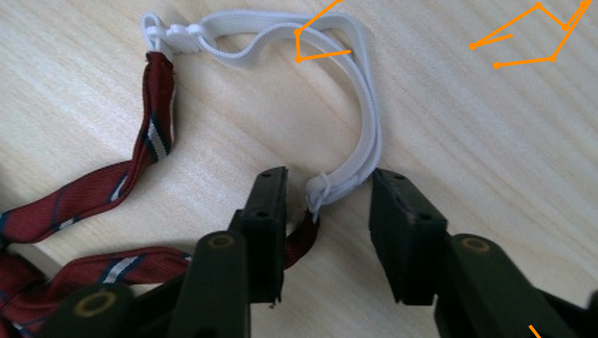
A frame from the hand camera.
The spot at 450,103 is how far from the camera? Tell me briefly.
Looks like 10.6 cm.
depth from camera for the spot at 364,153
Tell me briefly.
Depth: 10.6 cm.
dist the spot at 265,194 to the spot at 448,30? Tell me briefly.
8.2 cm
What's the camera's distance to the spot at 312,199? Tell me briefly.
Roughly 10.0 cm.
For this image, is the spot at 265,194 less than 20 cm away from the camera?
Yes
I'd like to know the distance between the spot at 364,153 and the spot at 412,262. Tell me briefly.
My estimate is 4.6 cm.
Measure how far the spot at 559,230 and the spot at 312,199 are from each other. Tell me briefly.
Around 9.4 cm.
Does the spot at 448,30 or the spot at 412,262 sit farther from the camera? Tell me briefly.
The spot at 448,30 is farther.
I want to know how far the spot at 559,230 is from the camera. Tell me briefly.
Close to 11.3 cm.
